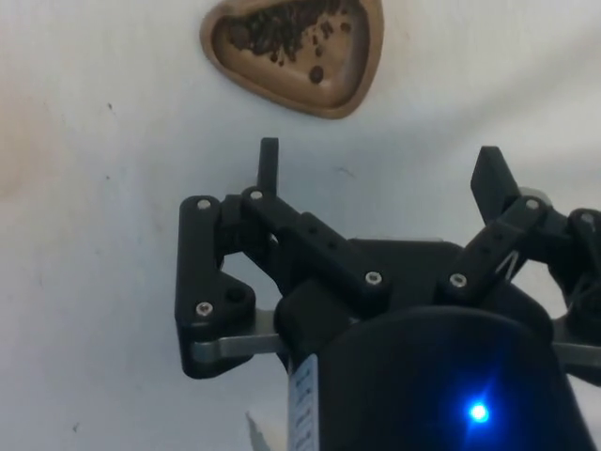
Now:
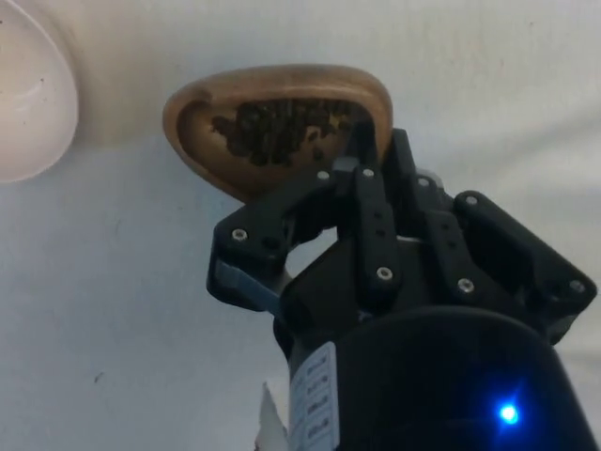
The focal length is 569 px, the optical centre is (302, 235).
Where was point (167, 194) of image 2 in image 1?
[79, 241]
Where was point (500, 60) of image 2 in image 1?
[401, 38]
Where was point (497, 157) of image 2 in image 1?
[430, 145]
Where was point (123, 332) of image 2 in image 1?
[83, 382]
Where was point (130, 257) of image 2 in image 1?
[64, 310]
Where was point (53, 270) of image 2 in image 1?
out of view
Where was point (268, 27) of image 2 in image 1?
[124, 51]
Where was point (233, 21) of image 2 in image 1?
[84, 51]
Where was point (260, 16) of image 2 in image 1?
[112, 40]
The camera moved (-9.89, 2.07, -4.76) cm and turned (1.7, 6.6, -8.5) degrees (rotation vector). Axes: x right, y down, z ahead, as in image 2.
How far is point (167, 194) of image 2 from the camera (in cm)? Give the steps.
Match in image 1: (79, 241)
Lens distortion: small
Corrected for the turn = (79, 241) rotated by (-1.7, -6.6, 8.5) degrees = (0, 219)
Shift in x = 0 - 167 = -167 px
Pixels from centre = 0 - 302 = -302 px
Depth = (focal length * move right - pixels from centre * move ahead) / shift = (569 * (-9.89) - (-302) * (-4.76)) / (-167) = (-5627.41 - 1437.52) / (-167) = -7064.93 / (-167) = 42.3 cm
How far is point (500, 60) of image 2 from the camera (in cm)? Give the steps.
Match in image 1: (401, 38)
Lens distortion: small
Corrected for the turn = (401, 38) rotated by (-1.7, -6.6, 8.5) degrees = (360, 71)
Shift in x = 360 - 500 = -140 px
Pixels from centre = 360 - 302 = 58 px
Depth = (focal length * move right - pixels from centre * move ahead) / shift = (569 * (-9.89) - 58 * (-4.76)) / (-140) = (-5627.41 - (-276.08)) / (-140) = -5351.33 / (-140) = 38.2 cm
